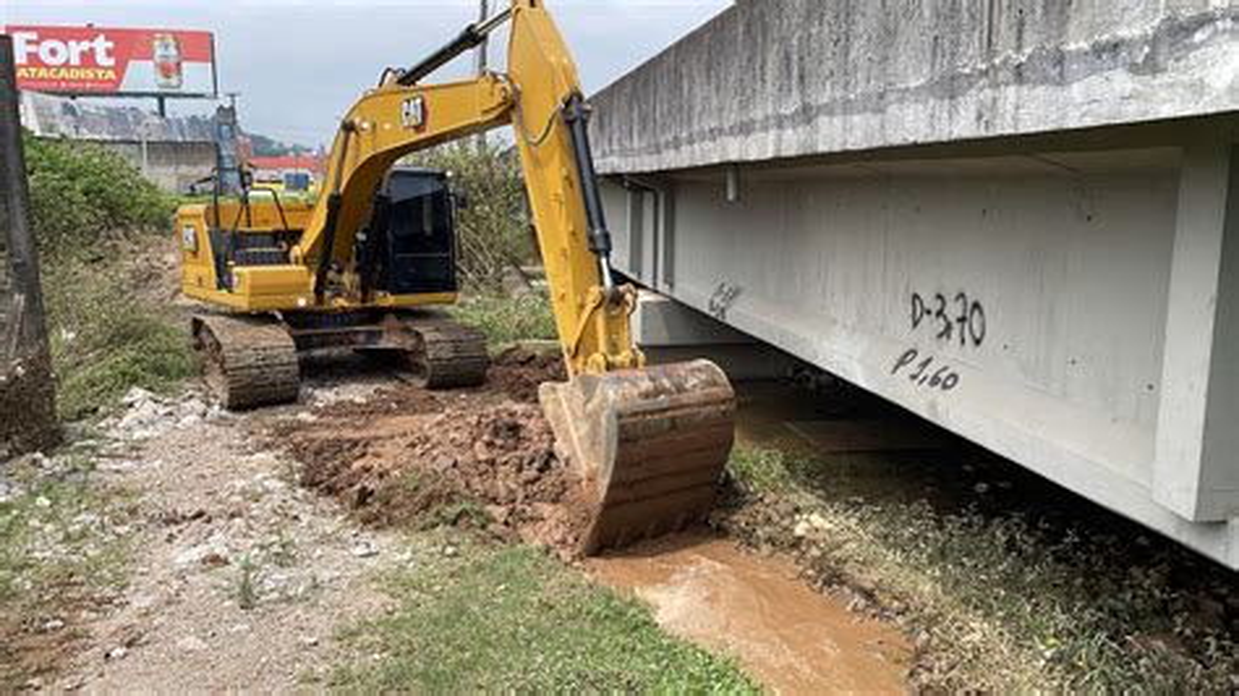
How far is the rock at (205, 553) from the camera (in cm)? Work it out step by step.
Endpoints: (174, 563), (228, 547)
Actual size ≈ 33.0 cm
Apparent size = √((228 − 174)² + (563 − 547)²) = 56 px
Focal length ≈ 1070 px
Depth = focal length × actual size ÷ apparent size = 1070 × 33.0 ÷ 56 = 630.5 cm
